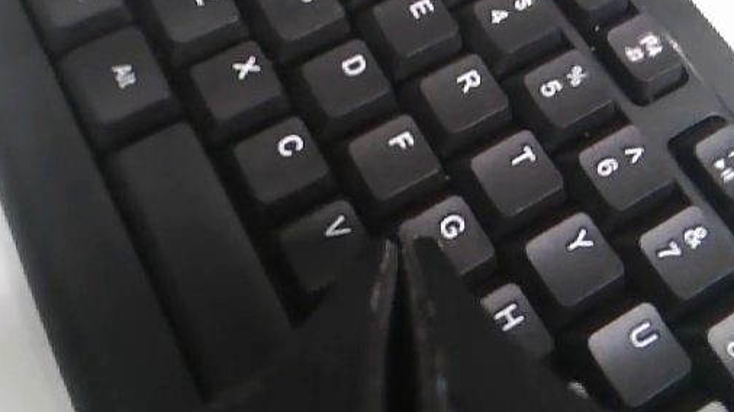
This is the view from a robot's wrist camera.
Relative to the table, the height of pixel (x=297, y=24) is 2 centimeters.
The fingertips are 3 centimeters off the table.
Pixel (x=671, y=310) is 2 centimeters above the table.
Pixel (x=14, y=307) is 0 centimeters above the table.
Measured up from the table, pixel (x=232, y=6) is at 2 centimeters.
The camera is 15 centimeters above the table.
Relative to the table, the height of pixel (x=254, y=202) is 2 centimeters.
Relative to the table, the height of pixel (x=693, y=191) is 2 centimeters.
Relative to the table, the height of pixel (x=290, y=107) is 2 centimeters.
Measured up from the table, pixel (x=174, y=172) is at 2 centimeters.
